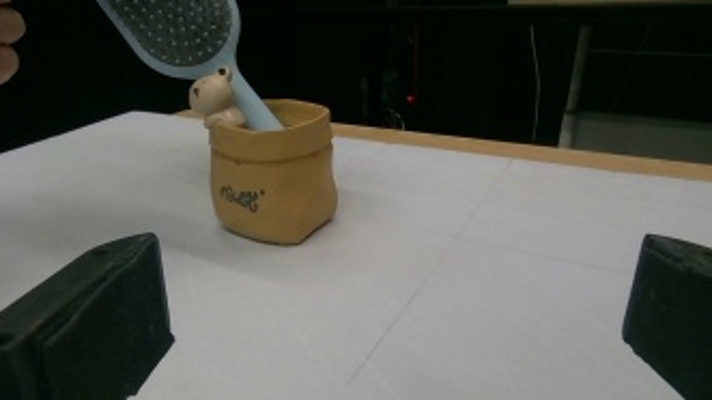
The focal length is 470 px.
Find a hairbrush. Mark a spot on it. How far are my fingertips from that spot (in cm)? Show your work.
Where the fingertips would meet: pixel (393, 263), depth ≈ 11.2 cm
Hairbrush: pixel (175, 16), depth ≈ 27.5 cm
Forward = object depth − fingertip depth = 27.5 − 11.2 = 16.3 cm
Right of the fingertips ≈ -11.6 cm
Down from the fingertips ≈ -13.7 cm
Total distance = √(forward² + right² + down²) = √(16.3² + (-11.6)² + (-13.7)²) = 24.2 cm
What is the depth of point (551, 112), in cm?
158.4
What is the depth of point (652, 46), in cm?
138.5
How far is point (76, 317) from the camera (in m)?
0.061
